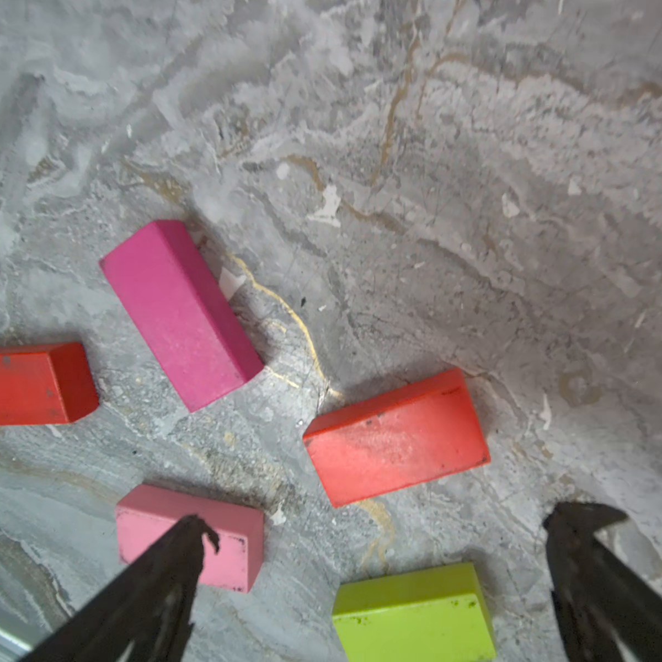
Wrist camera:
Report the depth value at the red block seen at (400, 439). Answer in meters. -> about 0.13m
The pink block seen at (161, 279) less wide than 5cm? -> yes
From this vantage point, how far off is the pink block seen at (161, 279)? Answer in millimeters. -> about 125mm
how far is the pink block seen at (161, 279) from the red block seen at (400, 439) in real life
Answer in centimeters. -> about 10cm
